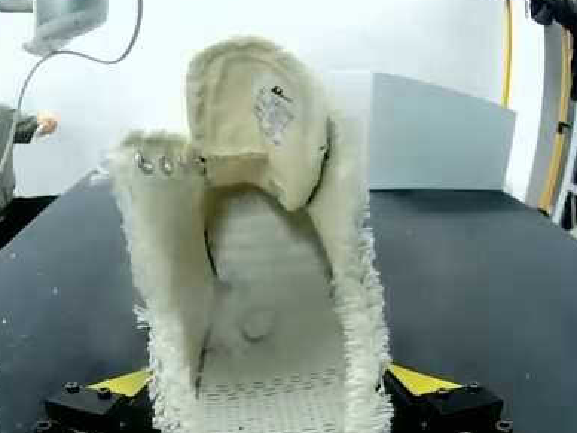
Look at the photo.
<question>In three-dimensional space, how far apart are the spot at pixel (161,9) and the spot at pixel (464,97) in m? Leave out the unit.</question>
<answer>1.427</answer>
<question>Next, the distance between the spot at pixel (388,183) and the spot at pixel (394,207). Give it in m. Leave out the unit.</question>
<answer>0.062</answer>
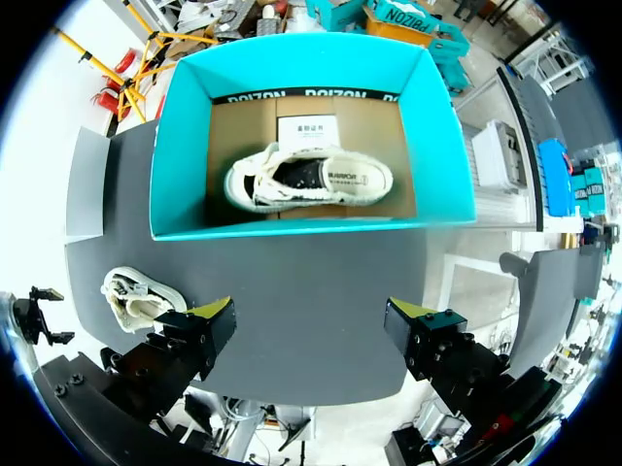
<question>In three-dimensional space, how far apart are the shoebox at (292,78) and the spot at pixel (358,281) in m? Leave out the unit.</question>
<answer>0.380</answer>
<question>Next, the distance between the spot at pixel (415,79) and the spot at pixel (340,369). Give it in m. Leave out the unit.</question>
<answer>0.574</answer>
